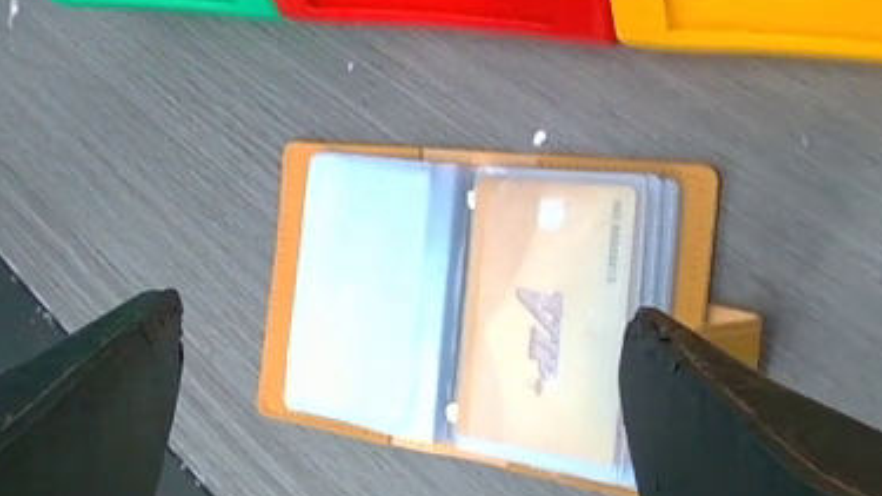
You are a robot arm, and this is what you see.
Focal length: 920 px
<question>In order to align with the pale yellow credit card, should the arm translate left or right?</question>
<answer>Right</answer>
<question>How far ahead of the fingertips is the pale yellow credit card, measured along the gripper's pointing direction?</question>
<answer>Roughly 8.1 cm</answer>
